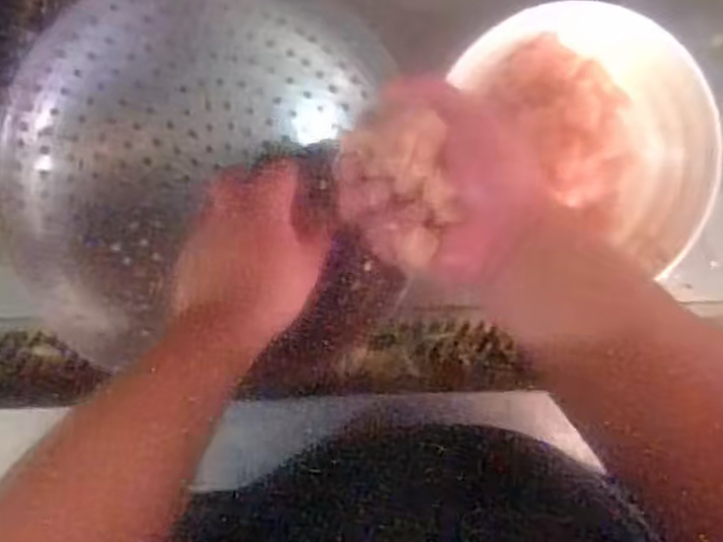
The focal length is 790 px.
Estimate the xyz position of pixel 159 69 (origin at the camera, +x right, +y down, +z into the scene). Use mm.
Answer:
(-147, -146, 576)

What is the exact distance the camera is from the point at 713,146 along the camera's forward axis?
568 millimetres

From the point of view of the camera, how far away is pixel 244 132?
1.984 ft

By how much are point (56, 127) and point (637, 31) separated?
1.359 feet

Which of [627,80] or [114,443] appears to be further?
[627,80]

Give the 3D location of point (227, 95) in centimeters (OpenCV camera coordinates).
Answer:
(-10.2, -13.3, 59.9)

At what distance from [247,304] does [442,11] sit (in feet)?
0.977

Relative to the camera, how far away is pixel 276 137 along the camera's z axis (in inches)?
23.84

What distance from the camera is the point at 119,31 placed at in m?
0.549

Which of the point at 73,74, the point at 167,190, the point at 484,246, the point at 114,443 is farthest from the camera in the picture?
the point at 167,190

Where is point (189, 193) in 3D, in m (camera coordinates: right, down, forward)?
(-0.134, -0.060, 0.614)

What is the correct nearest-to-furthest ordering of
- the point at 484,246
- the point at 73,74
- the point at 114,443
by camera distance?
the point at 484,246
the point at 114,443
the point at 73,74

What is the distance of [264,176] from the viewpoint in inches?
22.68

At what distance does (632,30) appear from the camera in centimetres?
56.2

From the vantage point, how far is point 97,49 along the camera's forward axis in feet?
1.802

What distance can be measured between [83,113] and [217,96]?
3.84 inches

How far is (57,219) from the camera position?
0.567m

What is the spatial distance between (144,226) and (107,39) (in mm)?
138

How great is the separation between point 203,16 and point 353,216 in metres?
0.216

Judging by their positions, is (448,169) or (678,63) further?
(678,63)

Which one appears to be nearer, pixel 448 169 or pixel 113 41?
pixel 448 169

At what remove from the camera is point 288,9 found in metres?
0.555

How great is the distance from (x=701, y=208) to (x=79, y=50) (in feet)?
1.493
